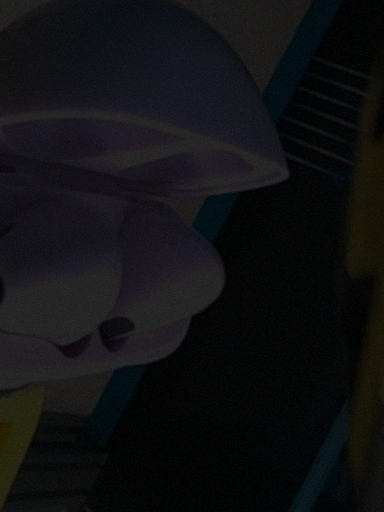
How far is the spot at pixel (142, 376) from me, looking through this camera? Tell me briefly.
Roughly 78.9 centimetres.
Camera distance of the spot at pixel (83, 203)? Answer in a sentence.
It's about 7.6 centimetres away.
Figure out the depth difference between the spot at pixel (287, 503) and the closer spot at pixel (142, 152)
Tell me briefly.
60.1 centimetres farther.
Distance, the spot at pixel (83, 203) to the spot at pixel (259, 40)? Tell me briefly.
About 64.6 centimetres, straight-line.
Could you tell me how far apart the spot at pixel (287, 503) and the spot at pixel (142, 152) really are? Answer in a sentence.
It comes to 65.6 centimetres.
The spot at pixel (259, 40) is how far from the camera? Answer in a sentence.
The spot at pixel (259, 40) sits about 68.7 centimetres away.
